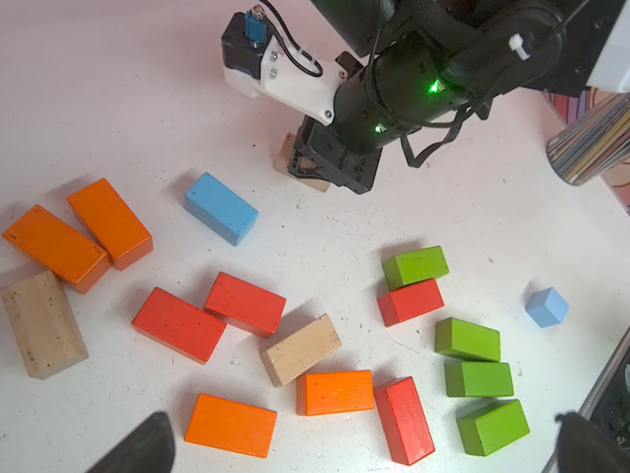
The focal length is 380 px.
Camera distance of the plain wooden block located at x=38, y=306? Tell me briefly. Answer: It's 25.5 cm away.
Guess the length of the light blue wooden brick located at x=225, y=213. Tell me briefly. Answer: My estimate is 6.0 cm.
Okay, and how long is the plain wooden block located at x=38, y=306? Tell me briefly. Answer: Looks like 6.2 cm.
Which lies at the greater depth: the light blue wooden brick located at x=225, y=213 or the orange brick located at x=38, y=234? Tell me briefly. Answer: The light blue wooden brick is the farther one.
